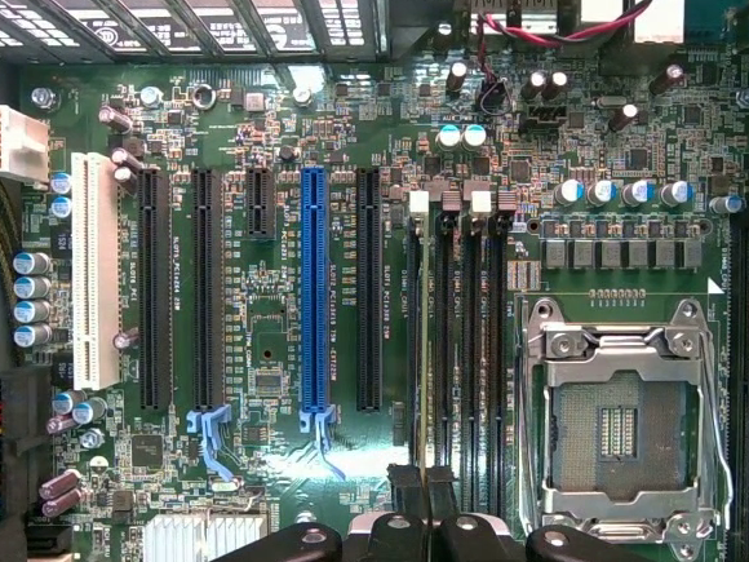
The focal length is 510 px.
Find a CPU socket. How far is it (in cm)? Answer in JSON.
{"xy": [624, 464], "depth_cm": 19.6}
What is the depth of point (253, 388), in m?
0.20
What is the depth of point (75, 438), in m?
0.20
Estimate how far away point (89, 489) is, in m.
0.20
